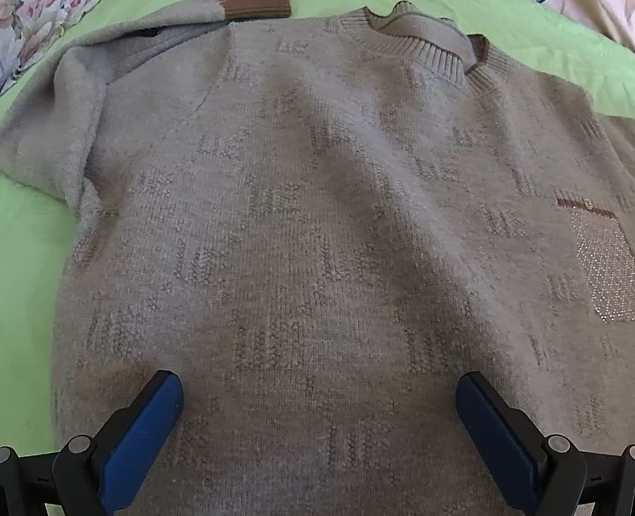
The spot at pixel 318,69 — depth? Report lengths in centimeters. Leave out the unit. 20.6
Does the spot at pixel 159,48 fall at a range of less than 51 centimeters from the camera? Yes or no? Yes.
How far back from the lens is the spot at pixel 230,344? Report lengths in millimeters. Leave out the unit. 116
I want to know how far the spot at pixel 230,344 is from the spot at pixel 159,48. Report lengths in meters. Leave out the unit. 0.254
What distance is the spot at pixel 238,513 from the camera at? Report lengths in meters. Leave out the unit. 0.086
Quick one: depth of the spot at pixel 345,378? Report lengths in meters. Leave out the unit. 0.112
